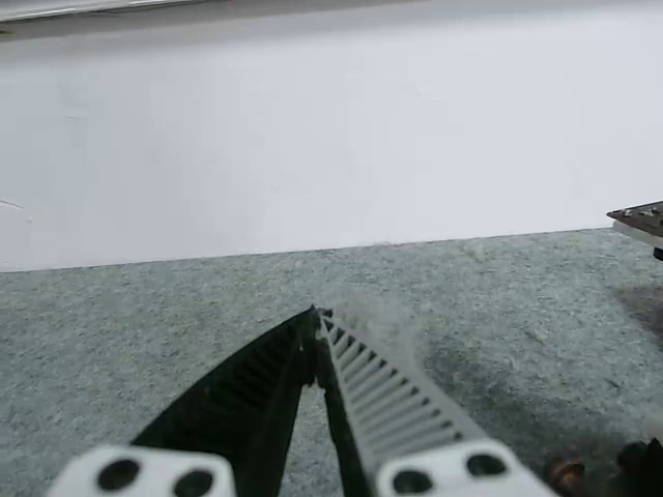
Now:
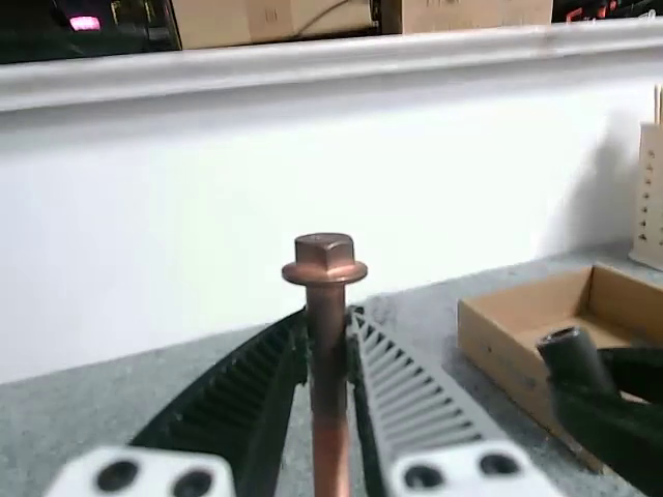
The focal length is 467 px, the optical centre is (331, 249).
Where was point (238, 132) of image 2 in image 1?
[433, 21]
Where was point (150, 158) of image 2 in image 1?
[336, 50]
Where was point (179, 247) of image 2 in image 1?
[353, 149]
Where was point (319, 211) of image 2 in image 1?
[508, 122]
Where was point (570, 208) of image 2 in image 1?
out of view
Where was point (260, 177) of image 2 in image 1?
[448, 77]
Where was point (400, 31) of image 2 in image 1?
out of view
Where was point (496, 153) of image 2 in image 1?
out of view
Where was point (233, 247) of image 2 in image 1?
[407, 154]
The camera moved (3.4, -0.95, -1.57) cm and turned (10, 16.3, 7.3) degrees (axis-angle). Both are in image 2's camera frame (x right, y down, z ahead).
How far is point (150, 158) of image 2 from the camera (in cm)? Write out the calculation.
Match in image 1: (336, 50)
Lens distortion: small
Without the rotation = (336, 50) rotated by (-10, -16.3, -7.3) degrees = (183, 144)
Shift in x = 183 - 150 = 33 px
Pixels from centre = 183 - 331 = -148 px
Depth = (focal length * move right - pixels from centre * move ahead) / shift = (467 * 3.4 - (-148) * (-1.57)) / 33 = (1587.8 - 232.36) / 33 = 1355.44 / 33 = 41.1 cm
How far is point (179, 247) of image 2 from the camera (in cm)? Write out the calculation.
Match in image 1: (353, 149)
Lens distortion: small
Without the rotation = (353, 149) rotated by (-10, -16.3, -7.3) degrees = (211, 237)
Shift in x = 211 - 179 = 32 px
Pixels from centre = 211 - 331 = -120 px
Depth = (focal length * move right - pixels from centre * move ahead) / shift = (467 * 3.4 - (-120) * (-1.57)) / 32 = (1587.8 - 188.4) / 32 = 1399.4 / 32 = 43.7 cm
